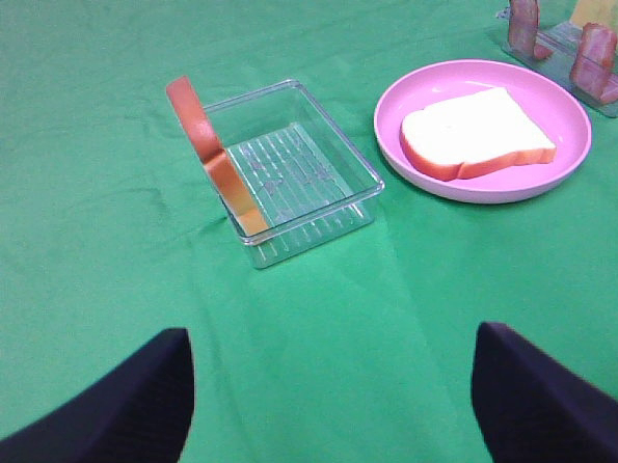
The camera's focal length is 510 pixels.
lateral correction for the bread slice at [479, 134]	right
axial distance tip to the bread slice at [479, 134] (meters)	0.40
